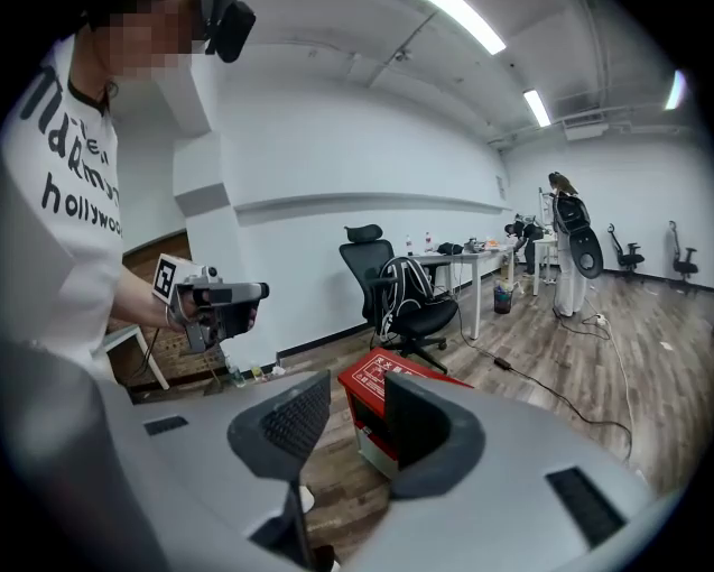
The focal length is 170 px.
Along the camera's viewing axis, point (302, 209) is 1.49 meters out.
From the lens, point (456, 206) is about 2.40 meters away.
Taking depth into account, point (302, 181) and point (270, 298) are 1.11 meters apart.
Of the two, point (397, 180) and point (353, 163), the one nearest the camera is point (353, 163).
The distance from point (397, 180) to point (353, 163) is 0.55 meters.
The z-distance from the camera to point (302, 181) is 1.35 meters.
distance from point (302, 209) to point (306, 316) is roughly 1.04 meters
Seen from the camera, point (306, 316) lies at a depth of 1.62 meters.
